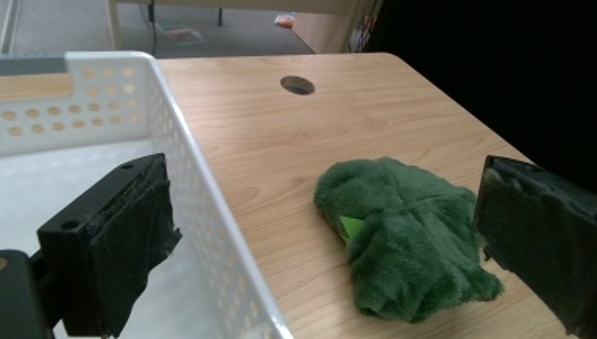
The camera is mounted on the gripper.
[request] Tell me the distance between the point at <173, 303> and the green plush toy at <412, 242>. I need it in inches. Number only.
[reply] 6.5
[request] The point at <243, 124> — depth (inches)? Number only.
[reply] 15.0
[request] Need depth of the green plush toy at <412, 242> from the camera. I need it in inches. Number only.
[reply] 9.3
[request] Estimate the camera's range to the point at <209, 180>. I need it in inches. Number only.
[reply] 7.8
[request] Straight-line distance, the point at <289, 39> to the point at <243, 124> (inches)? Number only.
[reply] 83.1
